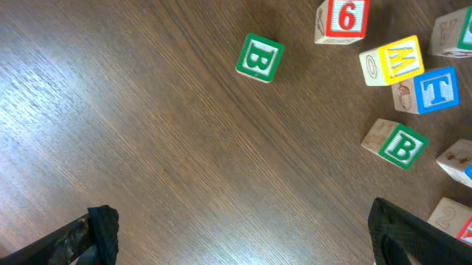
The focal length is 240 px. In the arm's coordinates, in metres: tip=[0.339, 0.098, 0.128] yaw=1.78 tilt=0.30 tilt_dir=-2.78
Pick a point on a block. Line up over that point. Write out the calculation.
Block: at (262, 51)
Going straight down, the gripper lands at: (242, 145)
Offset right in the image ≈ 0.015 m
Offset up in the image ≈ 0.082 m
Image right, in the arm's axes = (cos(yaw), sin(yaw)) = (cos(1.78), sin(1.78)) = (-0.208, 0.978)
Image up, in the arm's axes = (-sin(yaw), cos(yaw)) = (-0.978, -0.208)
Move = offset right * image right + offset up * image up = 0.015 * (-0.208, 0.978) + 0.082 * (-0.978, -0.208) = (-0.083, -0.002) m
New position = tip + move = (0.339, 0.098) + (-0.083, -0.002) = (0.256, 0.096) m
Length of the move = sqrt((-0.083)^2 + (-0.002)^2) = 0.083 m
Lined up before moving (within 0.02 m)? 0.083 >= 0.02, so no
